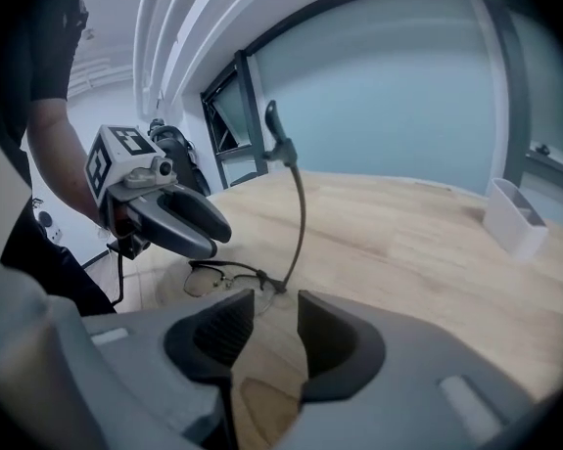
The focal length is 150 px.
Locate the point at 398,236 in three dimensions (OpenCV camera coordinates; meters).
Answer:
(0.182, 0.019, 0.198)

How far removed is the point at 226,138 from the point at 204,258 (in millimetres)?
2180

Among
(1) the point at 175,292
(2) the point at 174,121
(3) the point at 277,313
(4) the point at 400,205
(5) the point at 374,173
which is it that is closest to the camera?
(3) the point at 277,313

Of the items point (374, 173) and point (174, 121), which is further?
point (174, 121)

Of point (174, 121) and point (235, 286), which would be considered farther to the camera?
point (174, 121)

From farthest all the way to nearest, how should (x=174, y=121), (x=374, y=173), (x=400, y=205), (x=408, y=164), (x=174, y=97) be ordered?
(x=174, y=121) > (x=174, y=97) > (x=374, y=173) > (x=408, y=164) > (x=400, y=205)

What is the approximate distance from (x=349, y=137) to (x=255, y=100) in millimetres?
876

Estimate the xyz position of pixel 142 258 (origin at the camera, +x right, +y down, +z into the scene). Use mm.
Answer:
(-288, 74, 234)

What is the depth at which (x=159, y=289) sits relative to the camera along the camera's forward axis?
0.550 feet

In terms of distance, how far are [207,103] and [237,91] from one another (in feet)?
2.011

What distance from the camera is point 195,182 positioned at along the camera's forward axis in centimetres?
59.8

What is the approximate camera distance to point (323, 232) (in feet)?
0.788

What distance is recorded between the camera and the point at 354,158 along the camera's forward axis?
83.9cm

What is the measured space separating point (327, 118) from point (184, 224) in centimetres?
104.6

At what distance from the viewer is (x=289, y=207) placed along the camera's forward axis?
1.121 ft

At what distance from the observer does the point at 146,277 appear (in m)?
0.188

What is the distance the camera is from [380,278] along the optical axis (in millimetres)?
148

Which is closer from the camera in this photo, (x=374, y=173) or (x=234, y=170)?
(x=374, y=173)

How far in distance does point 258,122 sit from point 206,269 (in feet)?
4.435

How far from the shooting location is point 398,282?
13.6cm

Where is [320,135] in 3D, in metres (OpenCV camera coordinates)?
(0.275, -0.614, 0.906)

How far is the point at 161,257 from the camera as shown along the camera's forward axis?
232 millimetres

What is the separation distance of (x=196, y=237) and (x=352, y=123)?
1001 millimetres
